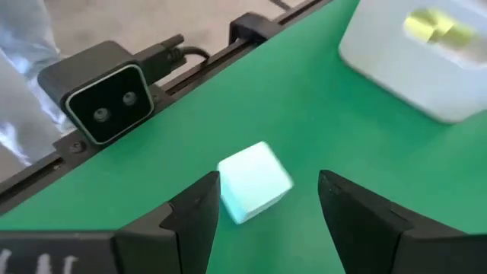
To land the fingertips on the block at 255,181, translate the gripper 0.5 cm left, 1.0 cm down and 1.6 cm forward.
